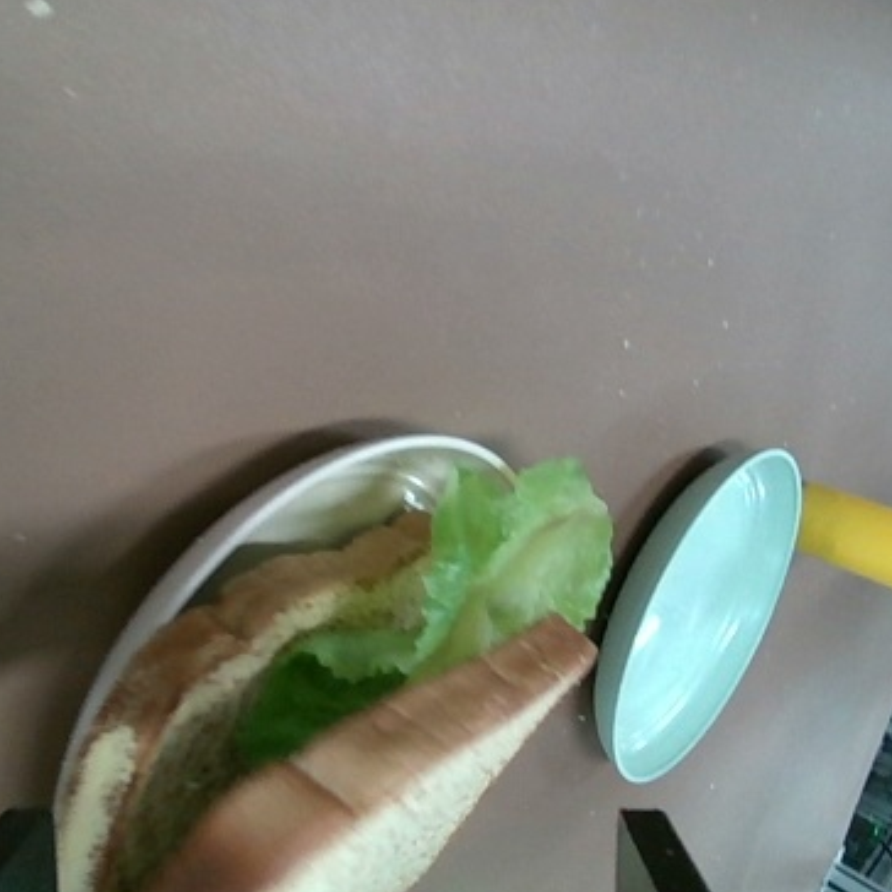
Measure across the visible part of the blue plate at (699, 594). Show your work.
True size ≈ 19.1 cm
Edges: (616, 762), (773, 448)
Apparent size = √((773 − 616)² + (762 − 448)²) = 351 px
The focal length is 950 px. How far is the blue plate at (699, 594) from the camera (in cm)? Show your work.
Depth = focal length × true size / apparent size = 950 × 19.1 / 351 = 51.7 cm
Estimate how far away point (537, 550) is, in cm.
31.2
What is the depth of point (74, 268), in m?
0.210
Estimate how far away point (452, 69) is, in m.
0.275
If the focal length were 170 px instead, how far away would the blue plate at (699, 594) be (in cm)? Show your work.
Depth = focal length × true size / apparent size = 170 × 19.1 / 351 = 9.3 cm
